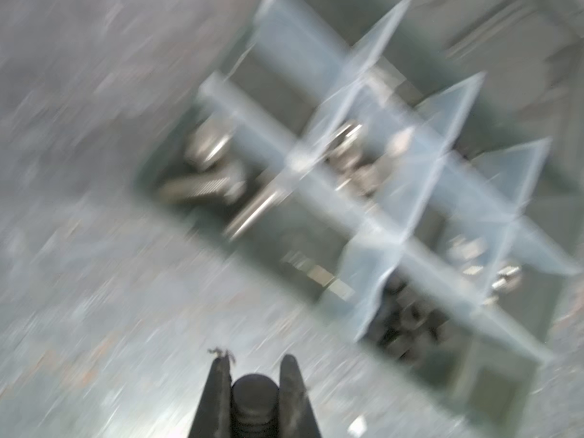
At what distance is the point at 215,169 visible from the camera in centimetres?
20.0

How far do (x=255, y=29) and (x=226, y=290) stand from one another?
161 mm

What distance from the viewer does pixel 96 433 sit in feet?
0.618

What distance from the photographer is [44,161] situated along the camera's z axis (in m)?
0.172

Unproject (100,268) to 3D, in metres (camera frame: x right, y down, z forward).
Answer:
(-0.117, 0.028, 0.186)

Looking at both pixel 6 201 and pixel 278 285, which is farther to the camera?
pixel 278 285

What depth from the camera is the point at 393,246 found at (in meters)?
0.202

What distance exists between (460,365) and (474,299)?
0.260 ft

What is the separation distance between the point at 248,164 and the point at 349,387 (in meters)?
0.171

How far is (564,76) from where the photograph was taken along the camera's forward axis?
0.361m

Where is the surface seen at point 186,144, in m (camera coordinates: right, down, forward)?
(-0.069, -0.046, 0.199)

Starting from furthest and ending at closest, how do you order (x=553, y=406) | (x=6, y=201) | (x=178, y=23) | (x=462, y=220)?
(x=553, y=406) > (x=462, y=220) > (x=178, y=23) > (x=6, y=201)

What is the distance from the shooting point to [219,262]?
0.707 ft

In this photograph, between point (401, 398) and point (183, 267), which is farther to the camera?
point (401, 398)

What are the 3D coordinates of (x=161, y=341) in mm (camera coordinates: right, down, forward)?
(-83, 72, 202)

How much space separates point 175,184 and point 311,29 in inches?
4.56

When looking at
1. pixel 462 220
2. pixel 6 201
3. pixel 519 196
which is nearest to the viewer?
pixel 6 201

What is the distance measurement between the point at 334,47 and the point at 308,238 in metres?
0.121

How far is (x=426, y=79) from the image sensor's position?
25.5 centimetres

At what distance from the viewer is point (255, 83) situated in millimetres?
223

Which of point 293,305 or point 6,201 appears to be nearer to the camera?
point 6,201

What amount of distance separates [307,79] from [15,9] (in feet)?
0.604

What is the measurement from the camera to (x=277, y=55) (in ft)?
0.675
